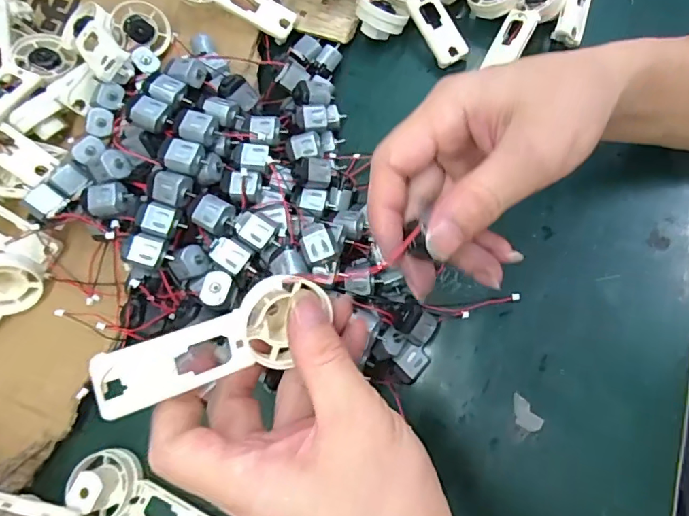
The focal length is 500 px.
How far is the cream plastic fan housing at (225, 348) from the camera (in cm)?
21.1
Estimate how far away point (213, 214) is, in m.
0.292
